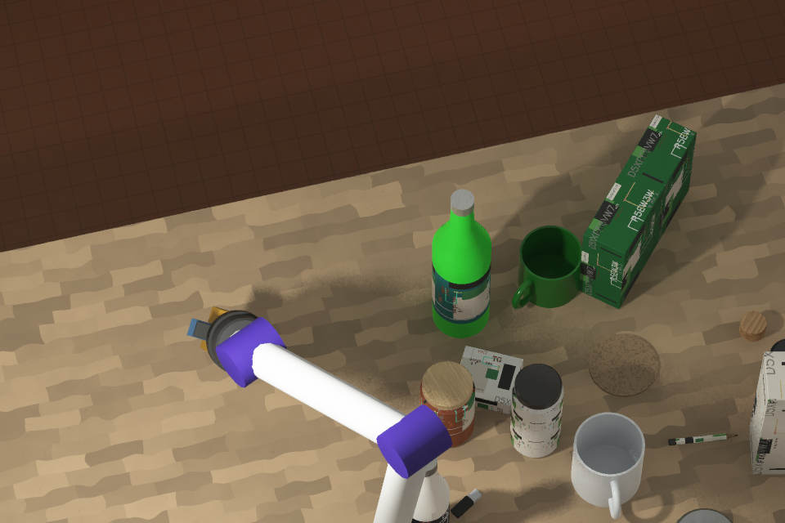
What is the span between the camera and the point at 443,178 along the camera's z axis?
13.998ft

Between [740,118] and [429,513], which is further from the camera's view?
[740,118]

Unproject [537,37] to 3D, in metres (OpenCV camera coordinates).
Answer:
(0.253, -0.392, 5.459)

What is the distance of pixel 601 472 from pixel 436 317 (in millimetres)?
305

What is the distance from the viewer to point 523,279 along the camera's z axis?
414.1 centimetres

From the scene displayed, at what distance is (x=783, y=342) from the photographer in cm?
398.7

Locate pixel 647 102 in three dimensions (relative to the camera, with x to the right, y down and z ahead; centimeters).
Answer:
(43.9, -27.4, 539.1)

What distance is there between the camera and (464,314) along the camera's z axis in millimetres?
4088

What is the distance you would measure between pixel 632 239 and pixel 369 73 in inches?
57.41

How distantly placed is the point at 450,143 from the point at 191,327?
1588 millimetres

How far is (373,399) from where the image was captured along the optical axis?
356.0cm

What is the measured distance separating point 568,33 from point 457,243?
5.138 ft

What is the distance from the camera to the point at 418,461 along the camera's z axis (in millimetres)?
3502

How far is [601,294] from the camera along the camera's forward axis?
4155mm

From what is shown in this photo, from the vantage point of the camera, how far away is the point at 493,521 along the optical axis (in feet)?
13.181

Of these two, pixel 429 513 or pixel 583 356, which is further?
pixel 583 356
